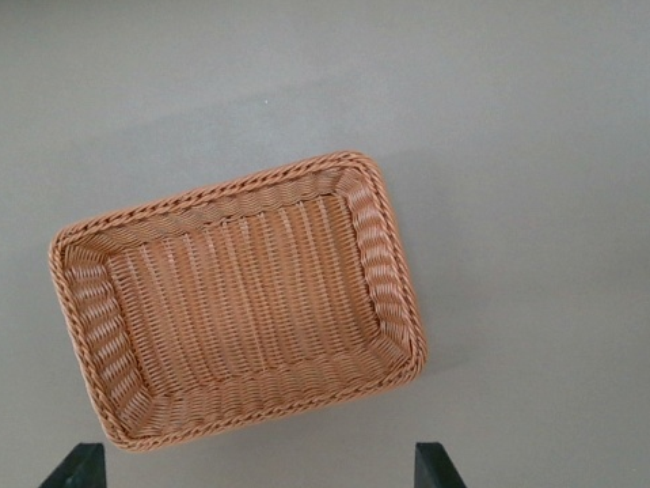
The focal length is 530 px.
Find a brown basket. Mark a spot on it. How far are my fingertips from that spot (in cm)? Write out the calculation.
Where the fingertips would meet: at (261, 455), depth ≈ 16.4 cm
Brown basket: at (73, 332), depth ≈ 52.7 cm
Ahead = object depth − fingertip depth = 52.7 − 16.4 = 36.3 cm
Right of the fingertips ≈ -21.2 cm
Down from the fingertips ≈ 1.4 cm
Total distance = √(ahead² + right² + down²) = √(36.3² + (-21.2)² + 1.4²) = 42.1 cm
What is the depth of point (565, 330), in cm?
58.8
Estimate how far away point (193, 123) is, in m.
0.565
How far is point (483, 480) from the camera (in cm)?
60.5
